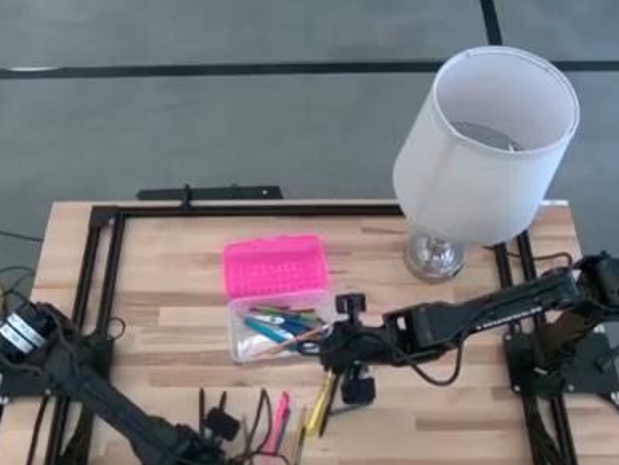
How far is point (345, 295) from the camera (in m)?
0.86
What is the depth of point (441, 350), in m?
0.72
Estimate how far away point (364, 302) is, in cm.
88.0
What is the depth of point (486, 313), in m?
0.69
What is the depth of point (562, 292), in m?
0.65
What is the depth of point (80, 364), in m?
0.64
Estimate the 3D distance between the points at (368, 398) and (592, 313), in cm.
36.8
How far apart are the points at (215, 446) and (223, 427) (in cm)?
3.6
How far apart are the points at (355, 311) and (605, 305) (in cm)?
36.6
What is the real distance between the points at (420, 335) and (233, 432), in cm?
37.1
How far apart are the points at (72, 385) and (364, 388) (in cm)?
45.5
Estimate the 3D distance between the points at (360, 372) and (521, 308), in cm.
29.8
